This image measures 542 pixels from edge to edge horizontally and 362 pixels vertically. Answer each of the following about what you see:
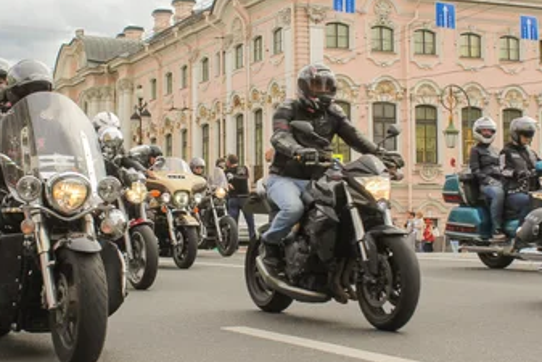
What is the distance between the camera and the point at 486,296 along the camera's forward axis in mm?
8771

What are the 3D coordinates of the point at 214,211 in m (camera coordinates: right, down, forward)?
(-0.86, 0.47, 15.21)

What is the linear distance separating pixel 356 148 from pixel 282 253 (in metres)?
0.92

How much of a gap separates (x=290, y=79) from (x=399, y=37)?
17.0ft

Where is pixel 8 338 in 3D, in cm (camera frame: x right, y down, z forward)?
(-165, 99, 624)

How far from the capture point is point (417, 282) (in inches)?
241

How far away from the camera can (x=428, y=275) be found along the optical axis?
11.5 metres

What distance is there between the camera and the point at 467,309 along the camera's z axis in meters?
7.68

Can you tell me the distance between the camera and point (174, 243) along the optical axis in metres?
13.0

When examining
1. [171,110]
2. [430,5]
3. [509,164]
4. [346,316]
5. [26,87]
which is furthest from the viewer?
[171,110]

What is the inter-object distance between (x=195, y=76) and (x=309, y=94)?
4123 centimetres

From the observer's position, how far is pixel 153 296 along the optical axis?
29.0ft

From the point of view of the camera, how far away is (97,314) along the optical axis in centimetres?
465

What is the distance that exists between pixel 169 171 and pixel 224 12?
30.0 meters

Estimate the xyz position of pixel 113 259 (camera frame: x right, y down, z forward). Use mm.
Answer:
(-819, 409, 5169)

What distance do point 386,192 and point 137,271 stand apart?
410 cm

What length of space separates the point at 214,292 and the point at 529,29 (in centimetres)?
3046

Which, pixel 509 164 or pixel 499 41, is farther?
pixel 499 41

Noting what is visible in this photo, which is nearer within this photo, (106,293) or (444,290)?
(106,293)

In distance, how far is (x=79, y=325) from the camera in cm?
464

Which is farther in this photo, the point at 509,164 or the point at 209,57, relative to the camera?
the point at 209,57

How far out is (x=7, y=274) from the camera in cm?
519

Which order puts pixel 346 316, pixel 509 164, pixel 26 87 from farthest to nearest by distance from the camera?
pixel 509 164, pixel 346 316, pixel 26 87
